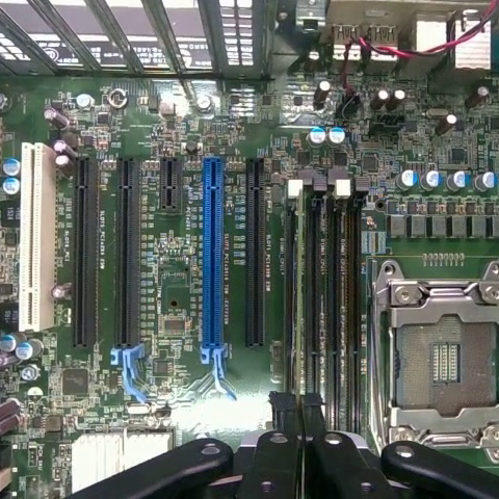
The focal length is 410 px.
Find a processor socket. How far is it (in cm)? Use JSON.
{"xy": [449, 389], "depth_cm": 20.3}
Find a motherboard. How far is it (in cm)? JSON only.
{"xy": [198, 248], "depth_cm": 20.2}
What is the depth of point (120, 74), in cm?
20.0
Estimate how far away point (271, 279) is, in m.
0.20
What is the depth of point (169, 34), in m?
0.17
